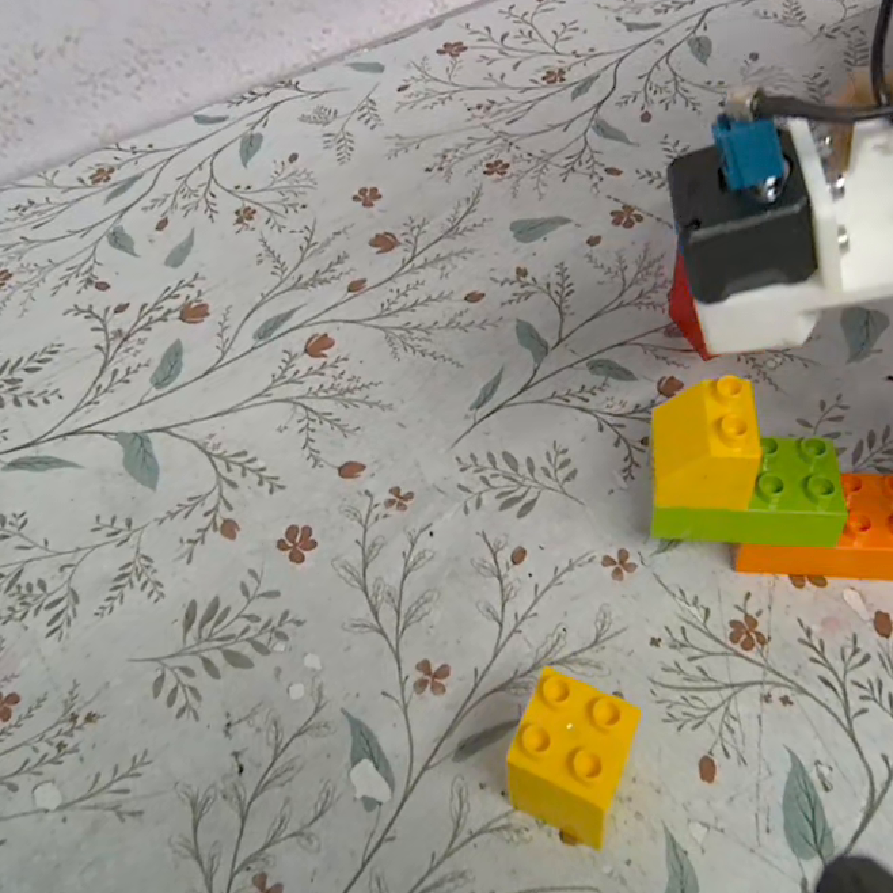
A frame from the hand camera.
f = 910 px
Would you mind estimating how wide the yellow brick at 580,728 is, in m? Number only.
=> 0.032
